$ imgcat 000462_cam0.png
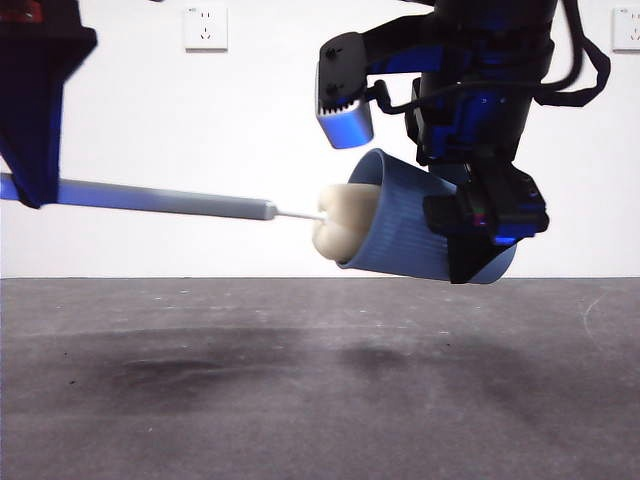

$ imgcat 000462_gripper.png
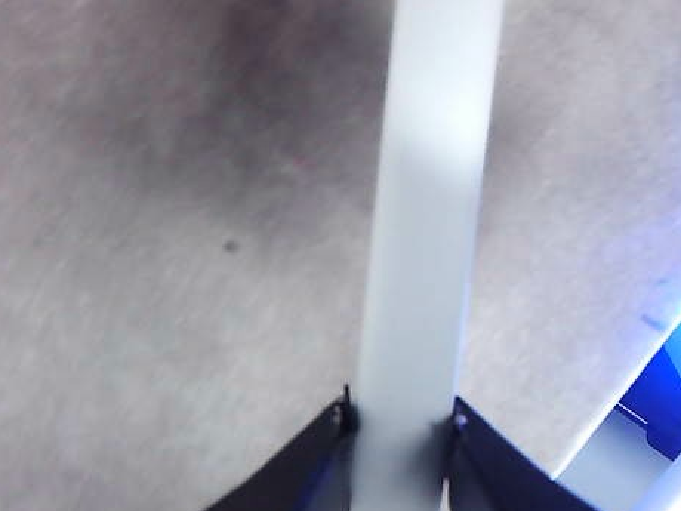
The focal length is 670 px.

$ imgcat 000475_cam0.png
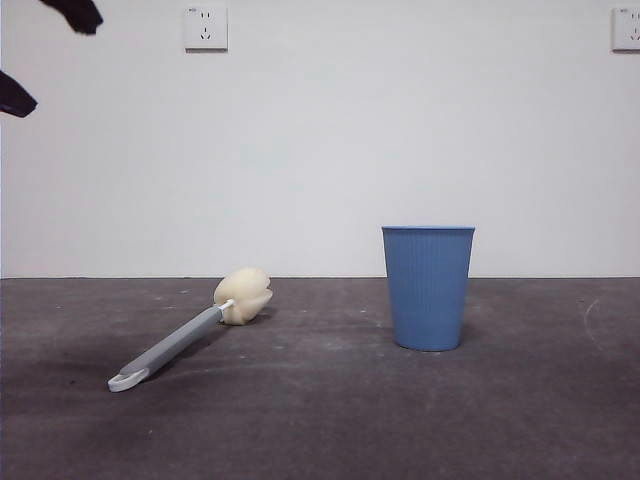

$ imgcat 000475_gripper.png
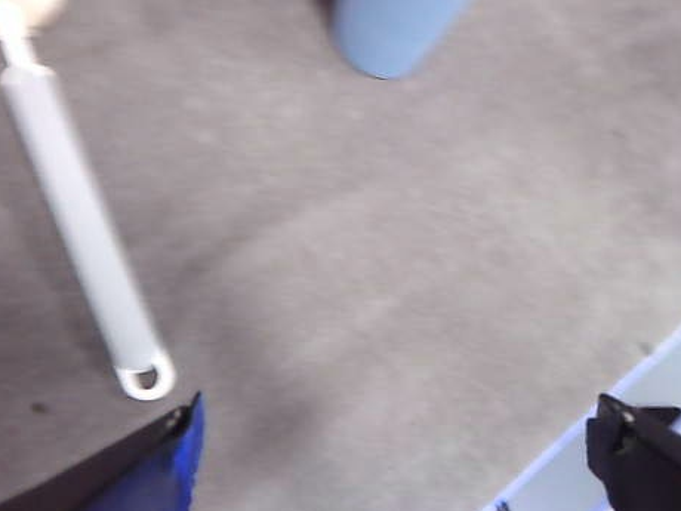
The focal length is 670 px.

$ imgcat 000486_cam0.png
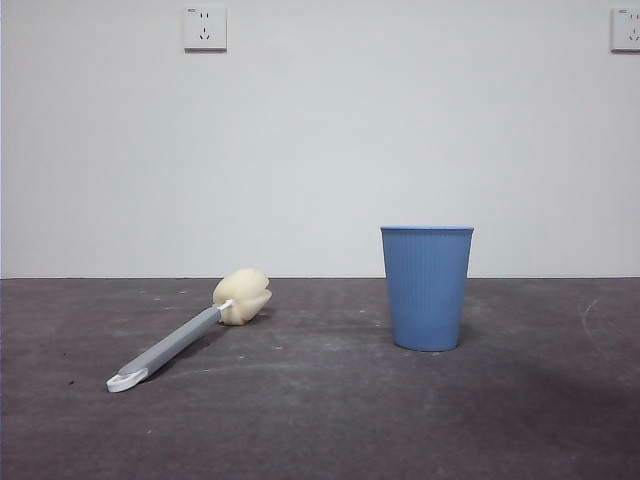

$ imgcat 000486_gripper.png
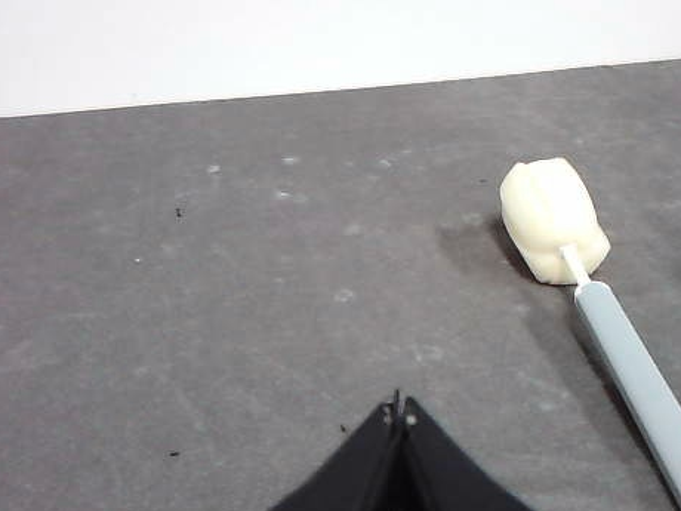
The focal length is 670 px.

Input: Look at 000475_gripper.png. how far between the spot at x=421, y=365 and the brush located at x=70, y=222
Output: approx. 17.6 cm
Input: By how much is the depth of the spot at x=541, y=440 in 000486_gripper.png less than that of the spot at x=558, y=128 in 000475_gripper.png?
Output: 16.4 cm
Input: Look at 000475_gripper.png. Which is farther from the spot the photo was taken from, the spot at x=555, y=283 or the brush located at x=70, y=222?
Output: the spot at x=555, y=283
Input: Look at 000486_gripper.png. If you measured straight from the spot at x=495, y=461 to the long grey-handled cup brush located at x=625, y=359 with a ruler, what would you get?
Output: approx. 8.0 cm
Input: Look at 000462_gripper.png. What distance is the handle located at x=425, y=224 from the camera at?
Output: approx. 11.1 cm
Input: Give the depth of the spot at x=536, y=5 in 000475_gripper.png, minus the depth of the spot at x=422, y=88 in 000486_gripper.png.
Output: -25.3 cm
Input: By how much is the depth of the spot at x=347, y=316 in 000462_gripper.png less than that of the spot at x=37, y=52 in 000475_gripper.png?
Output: 10.8 cm
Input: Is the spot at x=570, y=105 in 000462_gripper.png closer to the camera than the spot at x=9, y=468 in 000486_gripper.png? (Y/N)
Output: Y
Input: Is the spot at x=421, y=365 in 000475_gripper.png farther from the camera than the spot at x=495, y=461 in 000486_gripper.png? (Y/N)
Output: Y
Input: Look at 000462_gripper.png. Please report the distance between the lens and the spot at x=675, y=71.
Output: approx. 21.5 cm
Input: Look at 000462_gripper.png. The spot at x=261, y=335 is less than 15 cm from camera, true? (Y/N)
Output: N
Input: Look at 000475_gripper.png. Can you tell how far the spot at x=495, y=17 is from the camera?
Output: approx. 47.7 cm
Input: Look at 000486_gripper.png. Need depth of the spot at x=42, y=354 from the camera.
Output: approx. 35.7 cm
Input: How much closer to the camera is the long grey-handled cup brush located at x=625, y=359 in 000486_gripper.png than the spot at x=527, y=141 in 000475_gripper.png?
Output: 13.4 cm
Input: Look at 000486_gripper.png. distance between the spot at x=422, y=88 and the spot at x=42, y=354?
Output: approx. 51.8 cm
